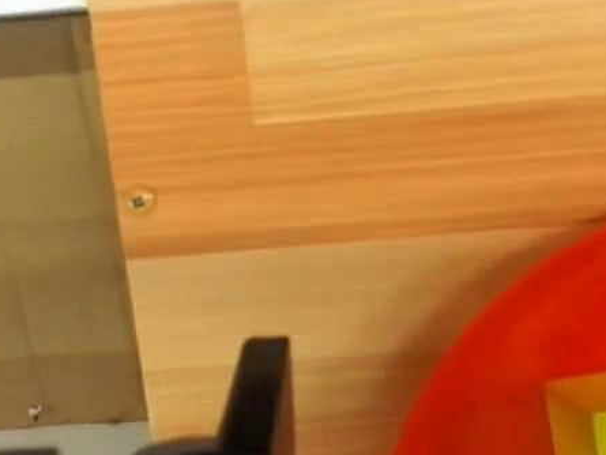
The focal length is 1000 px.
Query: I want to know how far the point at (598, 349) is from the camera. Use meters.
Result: 0.247 m
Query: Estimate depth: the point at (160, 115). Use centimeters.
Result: 25.1 cm
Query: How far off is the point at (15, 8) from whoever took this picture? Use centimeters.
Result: 26.5 cm
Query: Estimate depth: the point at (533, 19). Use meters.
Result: 0.234 m
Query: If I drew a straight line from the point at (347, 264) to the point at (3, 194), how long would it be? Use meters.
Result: 0.158 m
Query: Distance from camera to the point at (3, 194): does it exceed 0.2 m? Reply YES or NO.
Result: YES
